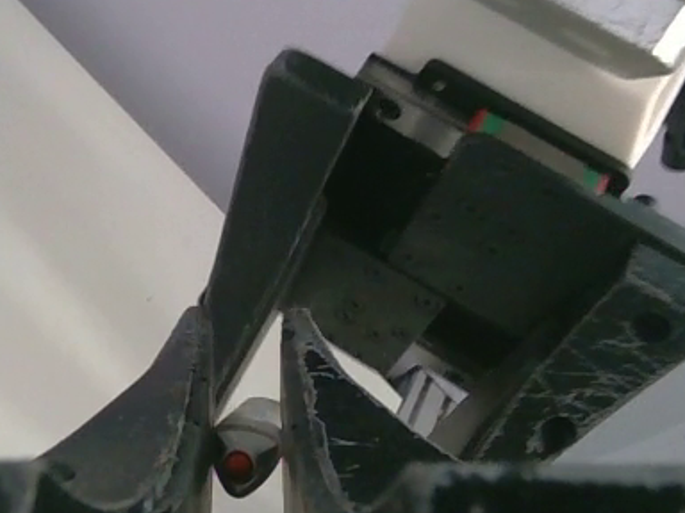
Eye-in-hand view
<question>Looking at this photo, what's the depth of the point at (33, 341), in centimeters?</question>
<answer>approximately 53.4 centimeters</answer>
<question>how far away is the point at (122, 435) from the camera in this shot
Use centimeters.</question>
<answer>approximately 8.4 centimeters</answer>
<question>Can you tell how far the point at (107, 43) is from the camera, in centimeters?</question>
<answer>approximately 80.0 centimeters</answer>
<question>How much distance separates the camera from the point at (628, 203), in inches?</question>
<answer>approximately 6.4 inches</answer>
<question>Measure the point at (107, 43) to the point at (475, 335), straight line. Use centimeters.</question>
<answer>approximately 71.3 centimeters</answer>
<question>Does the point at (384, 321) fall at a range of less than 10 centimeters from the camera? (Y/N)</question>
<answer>N</answer>
